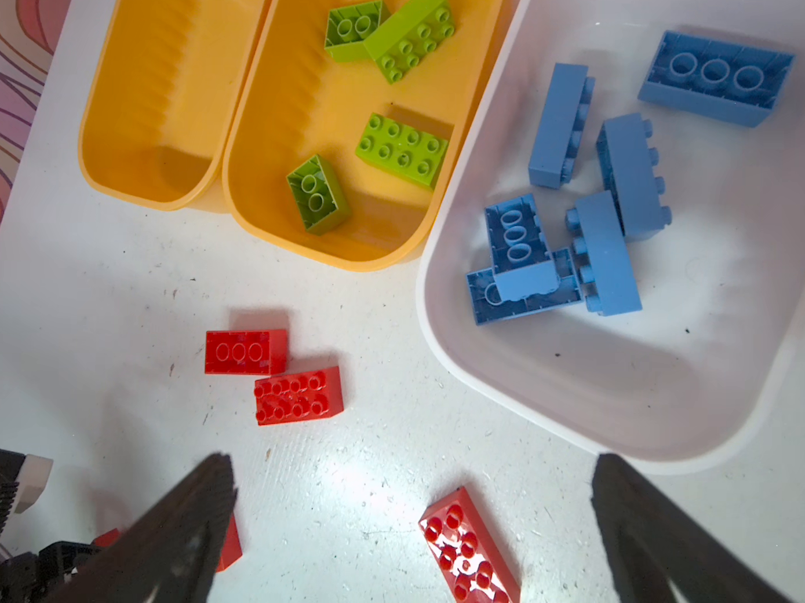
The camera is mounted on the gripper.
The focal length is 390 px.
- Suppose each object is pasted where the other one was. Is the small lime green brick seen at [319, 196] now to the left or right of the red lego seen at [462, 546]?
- right
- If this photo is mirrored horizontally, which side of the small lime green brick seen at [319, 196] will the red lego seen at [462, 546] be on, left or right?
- left
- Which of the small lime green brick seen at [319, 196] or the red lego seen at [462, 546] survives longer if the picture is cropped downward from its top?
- the red lego
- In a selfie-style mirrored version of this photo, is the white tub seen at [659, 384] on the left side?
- yes
